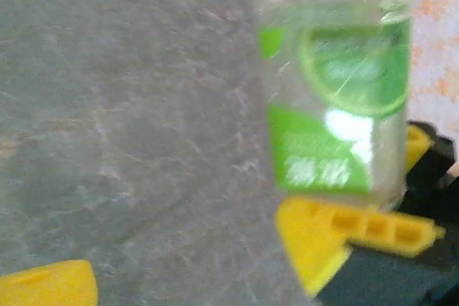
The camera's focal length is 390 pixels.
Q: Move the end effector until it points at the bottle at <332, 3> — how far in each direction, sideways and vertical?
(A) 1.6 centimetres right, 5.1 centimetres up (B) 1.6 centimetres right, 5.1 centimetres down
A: A
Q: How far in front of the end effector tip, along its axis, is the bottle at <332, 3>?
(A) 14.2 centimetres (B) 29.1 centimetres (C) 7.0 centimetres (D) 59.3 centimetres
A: C
